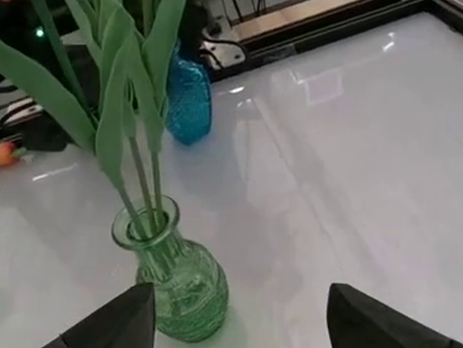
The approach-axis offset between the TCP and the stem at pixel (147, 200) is 7.6 inches.
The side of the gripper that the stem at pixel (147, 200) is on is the left.
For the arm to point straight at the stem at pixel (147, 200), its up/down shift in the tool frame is 1.1 inches down.
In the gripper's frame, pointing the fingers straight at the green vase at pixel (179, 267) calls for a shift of 1.2 inches to the left and 3.2 inches down.
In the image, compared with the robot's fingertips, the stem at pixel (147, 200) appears higher.
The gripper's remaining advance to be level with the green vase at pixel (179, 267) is 7.8 inches.
